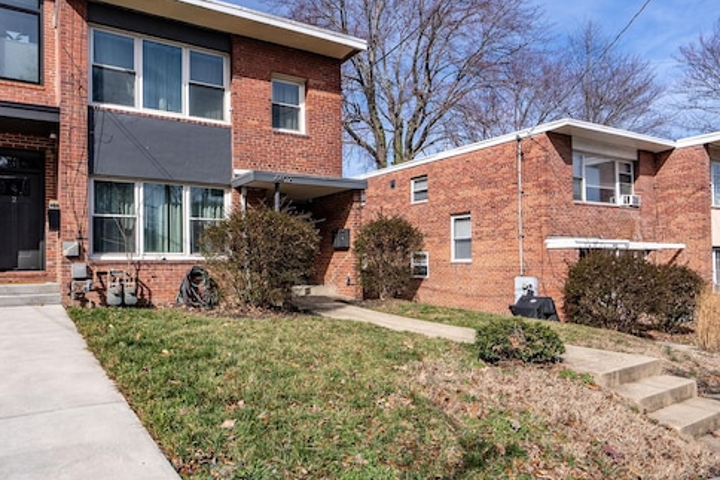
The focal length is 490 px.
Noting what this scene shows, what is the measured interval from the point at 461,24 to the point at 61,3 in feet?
54.3

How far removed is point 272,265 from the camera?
866 centimetres

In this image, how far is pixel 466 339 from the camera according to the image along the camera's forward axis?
25.1 ft

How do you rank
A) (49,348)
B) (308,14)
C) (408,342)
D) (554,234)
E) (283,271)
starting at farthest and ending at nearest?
(308,14) > (554,234) > (283,271) > (408,342) > (49,348)

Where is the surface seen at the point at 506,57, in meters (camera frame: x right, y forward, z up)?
(6.27, 21.79, 7.95)

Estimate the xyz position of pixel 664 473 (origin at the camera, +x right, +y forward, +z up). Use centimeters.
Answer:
(240, 421, -185)

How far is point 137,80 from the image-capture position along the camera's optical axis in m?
9.44

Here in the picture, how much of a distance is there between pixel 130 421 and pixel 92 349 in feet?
7.61

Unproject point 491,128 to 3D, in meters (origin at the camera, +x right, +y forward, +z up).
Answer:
(6.20, 24.04, 5.35)

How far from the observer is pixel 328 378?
4.76 meters

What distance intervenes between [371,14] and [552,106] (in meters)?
10.9

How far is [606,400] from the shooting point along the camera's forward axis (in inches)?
203

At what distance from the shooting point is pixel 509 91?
23.3m

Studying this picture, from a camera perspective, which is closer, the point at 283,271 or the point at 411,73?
the point at 283,271

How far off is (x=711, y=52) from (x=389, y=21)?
17118 mm

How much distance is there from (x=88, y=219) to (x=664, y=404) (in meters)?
9.12

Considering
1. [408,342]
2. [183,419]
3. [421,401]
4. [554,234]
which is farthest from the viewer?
[554,234]

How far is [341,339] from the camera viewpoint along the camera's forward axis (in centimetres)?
655

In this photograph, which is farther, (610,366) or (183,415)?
(610,366)

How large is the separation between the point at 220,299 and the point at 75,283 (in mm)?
2589

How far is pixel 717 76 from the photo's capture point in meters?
26.8

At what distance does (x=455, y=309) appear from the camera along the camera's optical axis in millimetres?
12367

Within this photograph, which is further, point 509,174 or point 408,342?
point 509,174
